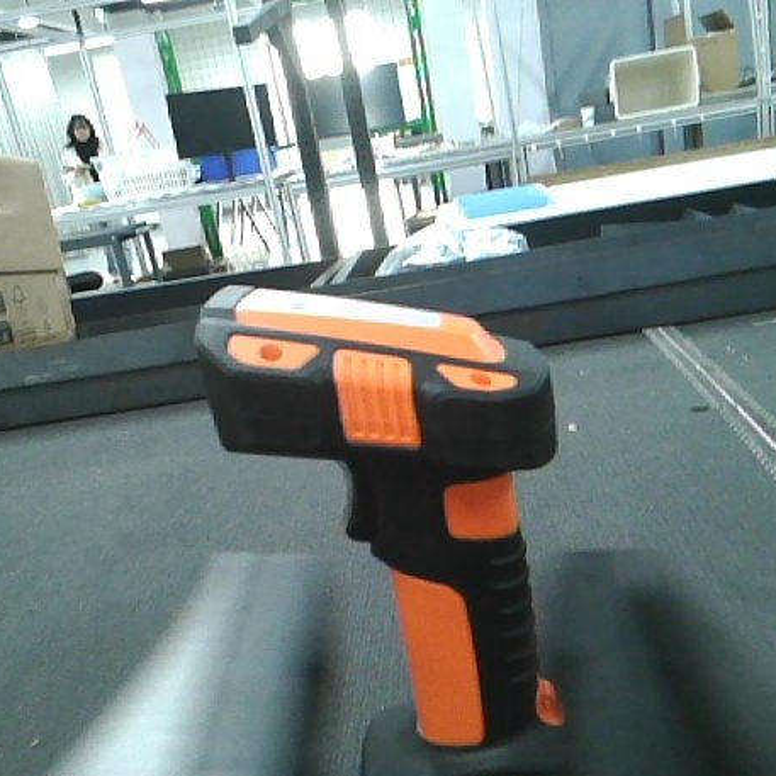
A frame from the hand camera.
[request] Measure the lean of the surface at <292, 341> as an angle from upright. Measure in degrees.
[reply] 59°.
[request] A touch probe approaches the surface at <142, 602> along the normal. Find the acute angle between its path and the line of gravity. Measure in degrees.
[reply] 0°.
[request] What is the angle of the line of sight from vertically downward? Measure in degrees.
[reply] 72°.
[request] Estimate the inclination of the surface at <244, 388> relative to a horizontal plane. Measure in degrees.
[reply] 80°.
